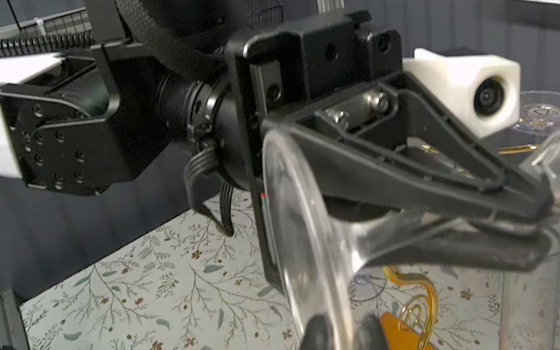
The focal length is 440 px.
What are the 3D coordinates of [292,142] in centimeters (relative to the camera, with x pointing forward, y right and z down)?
(13.0, 0.4, -0.9)

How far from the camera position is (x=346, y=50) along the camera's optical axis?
16.6 cm

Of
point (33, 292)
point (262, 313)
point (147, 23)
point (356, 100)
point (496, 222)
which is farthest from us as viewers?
point (33, 292)

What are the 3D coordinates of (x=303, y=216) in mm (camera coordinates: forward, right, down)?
(113, 6, 9)

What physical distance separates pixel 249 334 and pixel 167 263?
0.729 ft

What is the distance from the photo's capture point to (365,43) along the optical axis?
164mm

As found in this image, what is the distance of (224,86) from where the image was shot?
197 millimetres

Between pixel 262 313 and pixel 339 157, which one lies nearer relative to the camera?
pixel 339 157

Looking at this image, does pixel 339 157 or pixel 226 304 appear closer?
pixel 339 157

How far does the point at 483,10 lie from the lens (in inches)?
27.16

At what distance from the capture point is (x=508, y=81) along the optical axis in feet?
0.667

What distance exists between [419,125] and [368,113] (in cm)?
2.0

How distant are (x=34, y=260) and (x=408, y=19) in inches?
30.83

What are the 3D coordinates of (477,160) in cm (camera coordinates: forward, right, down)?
(13.6, 6.3, -0.4)

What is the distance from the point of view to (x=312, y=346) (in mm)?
88

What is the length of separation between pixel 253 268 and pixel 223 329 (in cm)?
10.5

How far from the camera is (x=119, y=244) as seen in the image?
0.929m

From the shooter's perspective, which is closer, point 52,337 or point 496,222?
point 496,222

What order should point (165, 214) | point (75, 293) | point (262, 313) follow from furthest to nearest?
point (165, 214)
point (75, 293)
point (262, 313)

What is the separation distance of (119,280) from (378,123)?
0.724 m

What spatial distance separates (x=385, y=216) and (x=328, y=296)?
47mm

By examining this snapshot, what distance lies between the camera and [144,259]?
0.833 m

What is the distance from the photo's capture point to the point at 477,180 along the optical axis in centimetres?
12.5
